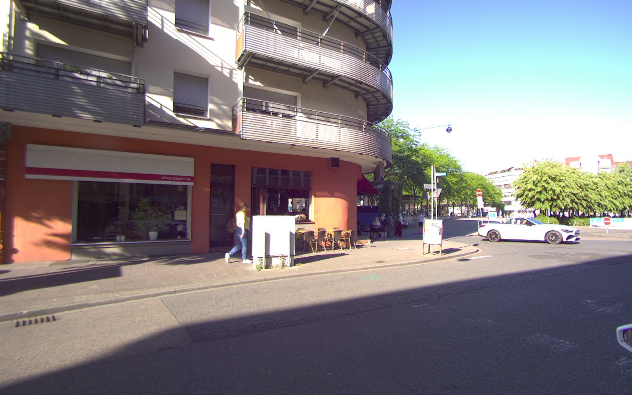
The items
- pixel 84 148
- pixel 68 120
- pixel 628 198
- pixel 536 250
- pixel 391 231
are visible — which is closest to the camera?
pixel 68 120

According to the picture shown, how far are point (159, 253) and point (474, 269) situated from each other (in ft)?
31.7

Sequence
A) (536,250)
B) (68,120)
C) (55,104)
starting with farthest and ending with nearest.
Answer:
(536,250)
(68,120)
(55,104)

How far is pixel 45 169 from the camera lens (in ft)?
30.1

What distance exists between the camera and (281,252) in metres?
9.04

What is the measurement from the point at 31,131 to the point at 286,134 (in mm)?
7390

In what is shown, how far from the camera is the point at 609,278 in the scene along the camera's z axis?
23.8 ft

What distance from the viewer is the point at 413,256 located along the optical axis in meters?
10.9

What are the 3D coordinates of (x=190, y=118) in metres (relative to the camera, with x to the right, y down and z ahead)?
(-4.40, -2.69, 11.17)

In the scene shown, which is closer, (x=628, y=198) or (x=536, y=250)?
(x=536, y=250)

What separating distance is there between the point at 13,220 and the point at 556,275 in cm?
1413

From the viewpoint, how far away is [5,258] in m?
8.82

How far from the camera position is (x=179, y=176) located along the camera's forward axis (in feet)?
35.9

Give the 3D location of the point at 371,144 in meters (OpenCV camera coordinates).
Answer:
(2.27, -2.27, 13.82)

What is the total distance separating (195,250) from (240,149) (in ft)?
12.7

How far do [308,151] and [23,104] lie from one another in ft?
28.2

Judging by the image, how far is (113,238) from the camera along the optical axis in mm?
11802

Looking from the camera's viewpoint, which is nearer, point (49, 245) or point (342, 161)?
point (49, 245)

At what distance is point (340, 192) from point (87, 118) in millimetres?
9390

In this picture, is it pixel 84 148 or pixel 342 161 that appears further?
pixel 342 161

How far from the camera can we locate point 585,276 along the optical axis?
7.48 m

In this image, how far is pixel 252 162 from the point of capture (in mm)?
12396

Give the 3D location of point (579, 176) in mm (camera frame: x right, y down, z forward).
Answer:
(34814, -2961, 43238)
